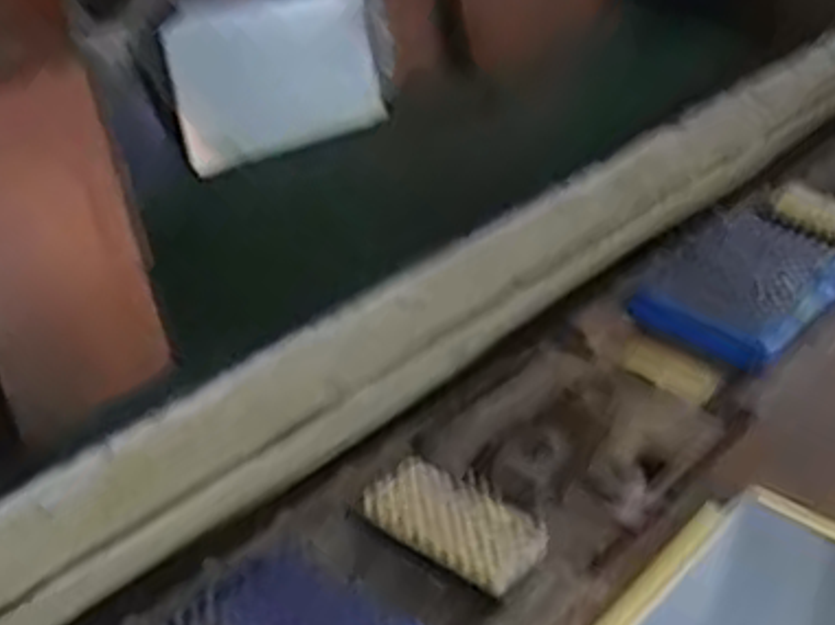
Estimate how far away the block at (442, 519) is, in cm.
73.5
